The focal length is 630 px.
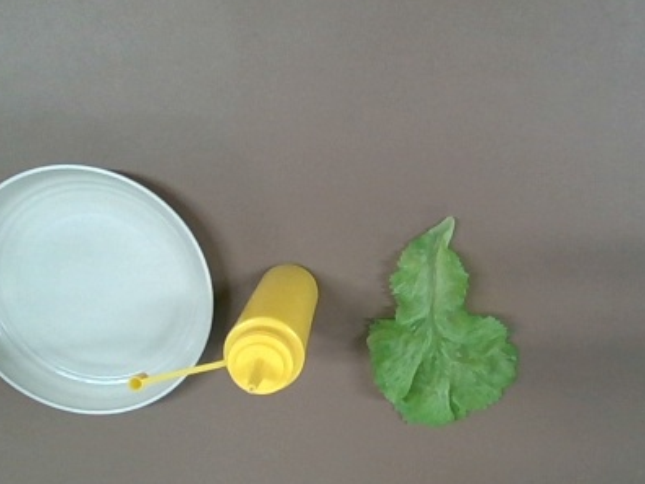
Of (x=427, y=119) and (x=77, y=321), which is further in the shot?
(x=77, y=321)

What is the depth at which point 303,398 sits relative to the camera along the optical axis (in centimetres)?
52.7

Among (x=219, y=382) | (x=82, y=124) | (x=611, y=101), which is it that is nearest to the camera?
(x=611, y=101)

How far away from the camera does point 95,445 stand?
1.803ft

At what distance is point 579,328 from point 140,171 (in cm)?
36.9

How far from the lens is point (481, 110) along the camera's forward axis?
0.470 meters

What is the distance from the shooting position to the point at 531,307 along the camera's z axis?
1.630ft

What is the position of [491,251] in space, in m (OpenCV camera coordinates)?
(0.134, 0.008, 0.491)

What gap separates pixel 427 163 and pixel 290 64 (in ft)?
0.410

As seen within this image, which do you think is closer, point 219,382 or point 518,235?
point 518,235

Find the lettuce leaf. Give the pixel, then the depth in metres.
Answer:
(443, 336), 0.487 metres

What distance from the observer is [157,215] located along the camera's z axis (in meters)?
0.492

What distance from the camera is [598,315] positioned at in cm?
49.4

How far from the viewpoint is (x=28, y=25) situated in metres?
0.484

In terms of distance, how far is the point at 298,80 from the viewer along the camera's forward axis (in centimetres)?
47.6

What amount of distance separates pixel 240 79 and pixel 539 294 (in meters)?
0.285

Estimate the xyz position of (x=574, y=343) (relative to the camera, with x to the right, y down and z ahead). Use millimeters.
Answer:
(207, 83, 500)

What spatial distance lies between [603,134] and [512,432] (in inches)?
10.06
